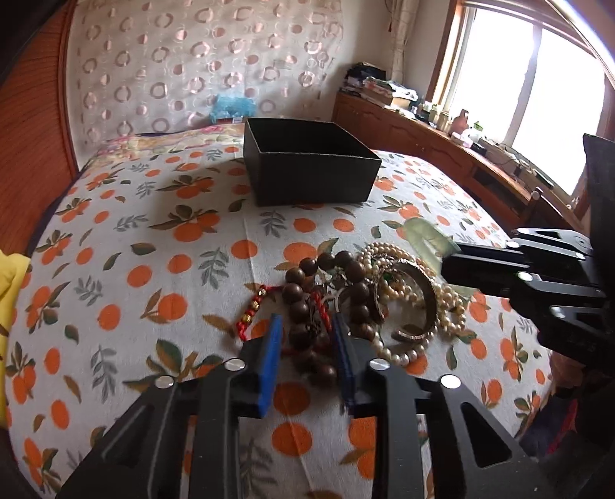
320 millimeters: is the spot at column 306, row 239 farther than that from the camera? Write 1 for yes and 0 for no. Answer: 0
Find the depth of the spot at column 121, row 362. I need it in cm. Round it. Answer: ~10 centimeters
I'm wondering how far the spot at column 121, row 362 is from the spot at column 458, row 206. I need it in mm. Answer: ~456 millimeters
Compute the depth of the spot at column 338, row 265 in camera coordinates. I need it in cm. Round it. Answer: ~16 centimeters
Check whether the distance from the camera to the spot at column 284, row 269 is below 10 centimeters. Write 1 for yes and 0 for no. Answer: 0
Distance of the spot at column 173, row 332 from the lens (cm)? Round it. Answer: ~13 centimeters
